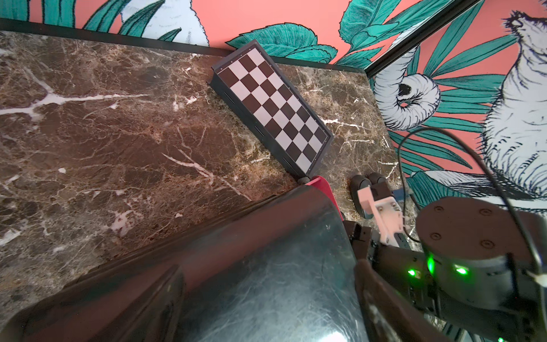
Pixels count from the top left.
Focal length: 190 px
Aiming the tool tip at the folded chessboard near (x=272, y=107) without moving forward requires 0.7 cm right and 2.0 cm up.
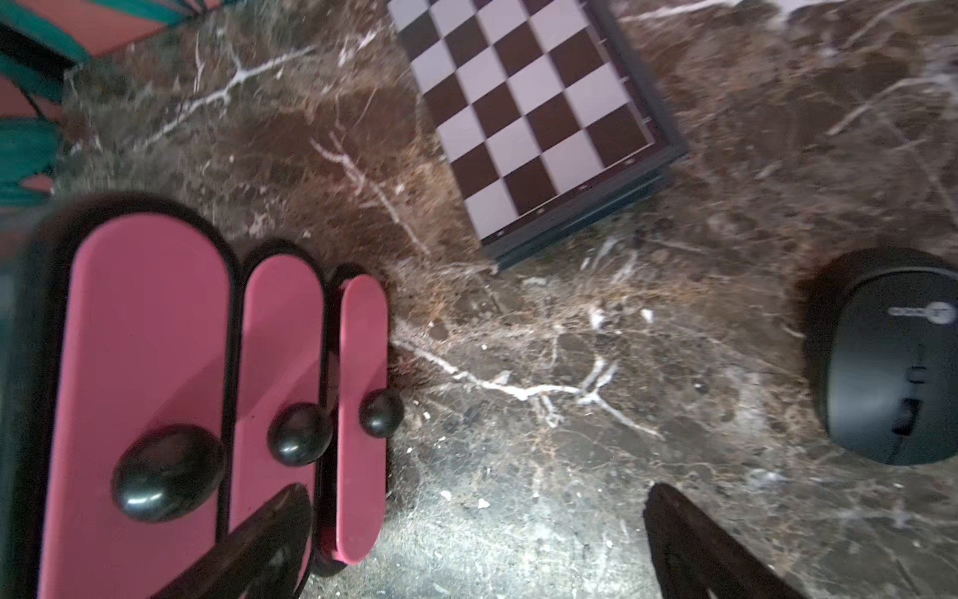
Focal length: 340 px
Aiming the tool tip at the drawer box near (x=146, y=364) without moving forward requires 12.3 cm left and 1.5 cm up.
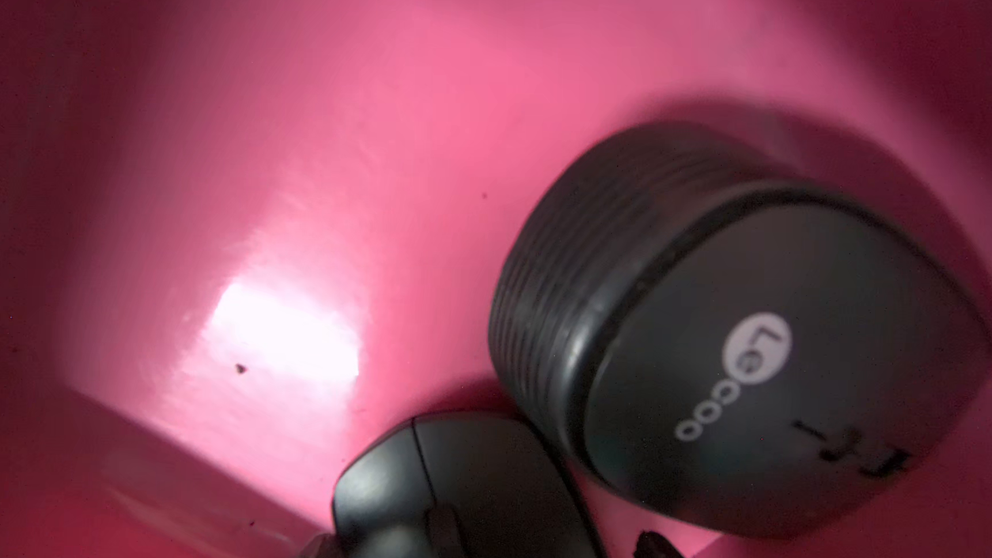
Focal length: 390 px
Aiming the tool tip at the ribbed-sided black mouse near (x=743, y=364) without moving forward requires 3.9 cm right and 5.7 cm up.
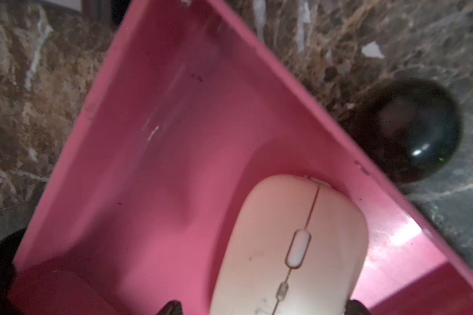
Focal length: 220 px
Aiming the tool tip at the pink drawer near (x=165, y=143) without moving forward requires 5.1 cm left and 5.3 cm up.
